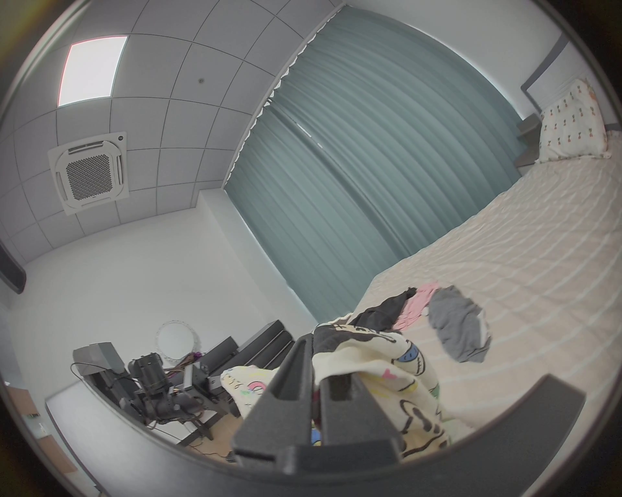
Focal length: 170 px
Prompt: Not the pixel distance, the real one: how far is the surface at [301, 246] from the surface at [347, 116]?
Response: 1.58 m

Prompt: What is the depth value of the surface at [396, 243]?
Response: 1.53 m

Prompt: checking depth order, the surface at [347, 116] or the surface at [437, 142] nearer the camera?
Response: The surface at [437, 142]

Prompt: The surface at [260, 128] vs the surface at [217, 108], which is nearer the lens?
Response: The surface at [217, 108]

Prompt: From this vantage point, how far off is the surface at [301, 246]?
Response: 2.18 m

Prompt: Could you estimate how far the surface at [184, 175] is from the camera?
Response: 1.93 m

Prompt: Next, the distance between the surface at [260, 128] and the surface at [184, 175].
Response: 1.27 m

